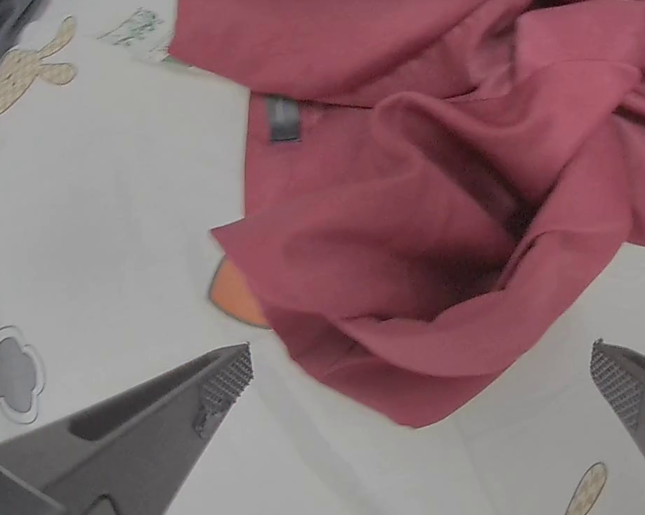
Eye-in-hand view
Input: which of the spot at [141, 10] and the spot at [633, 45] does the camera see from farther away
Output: the spot at [141, 10]
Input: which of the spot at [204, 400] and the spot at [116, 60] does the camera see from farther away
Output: the spot at [116, 60]
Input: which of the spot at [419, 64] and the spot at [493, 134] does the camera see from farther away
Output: the spot at [419, 64]
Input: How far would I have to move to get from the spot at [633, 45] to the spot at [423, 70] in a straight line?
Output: 8.2 centimetres
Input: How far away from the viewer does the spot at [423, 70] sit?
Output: 12.9 centimetres
